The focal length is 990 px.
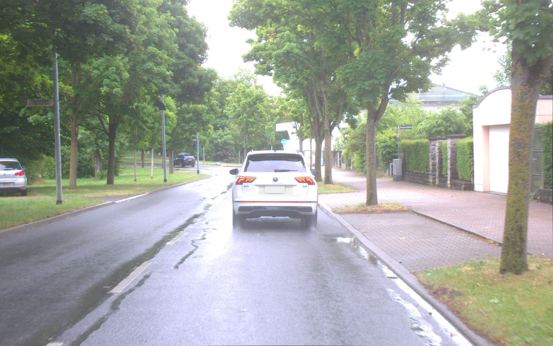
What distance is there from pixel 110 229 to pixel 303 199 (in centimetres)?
398

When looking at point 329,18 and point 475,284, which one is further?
point 329,18

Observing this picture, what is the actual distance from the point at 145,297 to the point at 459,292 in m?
3.35

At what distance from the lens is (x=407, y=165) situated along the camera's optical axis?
52292mm

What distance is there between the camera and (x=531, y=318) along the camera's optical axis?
8.62m

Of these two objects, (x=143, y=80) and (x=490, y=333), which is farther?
(x=143, y=80)

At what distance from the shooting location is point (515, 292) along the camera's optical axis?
10060mm

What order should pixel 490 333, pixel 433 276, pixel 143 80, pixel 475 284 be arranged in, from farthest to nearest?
pixel 143 80 → pixel 433 276 → pixel 475 284 → pixel 490 333

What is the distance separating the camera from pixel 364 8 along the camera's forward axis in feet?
81.8

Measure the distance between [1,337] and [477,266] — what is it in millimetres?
6310

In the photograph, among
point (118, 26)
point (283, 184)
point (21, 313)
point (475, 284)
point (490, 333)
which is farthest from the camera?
point (118, 26)

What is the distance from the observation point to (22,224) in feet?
64.2

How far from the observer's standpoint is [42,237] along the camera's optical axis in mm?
18164

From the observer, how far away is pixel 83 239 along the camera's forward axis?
58.0 feet

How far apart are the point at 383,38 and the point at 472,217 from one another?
6712mm

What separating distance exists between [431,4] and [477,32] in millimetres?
1304

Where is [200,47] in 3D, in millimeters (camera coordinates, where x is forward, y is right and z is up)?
(50237, -3758, 6163)

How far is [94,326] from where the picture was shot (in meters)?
8.81

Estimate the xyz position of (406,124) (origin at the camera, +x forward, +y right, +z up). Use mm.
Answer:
(63254, 8475, 2895)

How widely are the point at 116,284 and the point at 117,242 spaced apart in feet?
19.1

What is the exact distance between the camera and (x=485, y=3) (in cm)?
2377

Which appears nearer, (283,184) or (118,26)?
(283,184)

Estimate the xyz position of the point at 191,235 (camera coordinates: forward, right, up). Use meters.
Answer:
(18.98, -1.59, -1.26)
